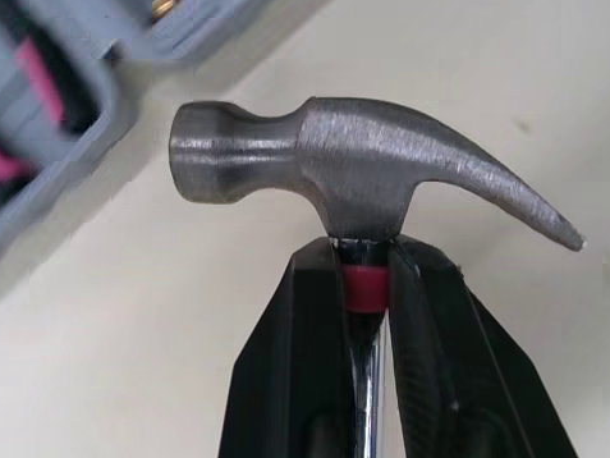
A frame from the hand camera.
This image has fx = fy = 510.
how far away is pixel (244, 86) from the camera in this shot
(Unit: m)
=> 0.164 meters.
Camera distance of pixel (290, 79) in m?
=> 0.162 meters.
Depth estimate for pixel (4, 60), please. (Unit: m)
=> 0.166 meters.
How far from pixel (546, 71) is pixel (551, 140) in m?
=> 0.022 meters.
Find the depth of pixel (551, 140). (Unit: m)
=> 0.156 meters.
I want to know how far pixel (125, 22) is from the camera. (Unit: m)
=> 0.158 meters.
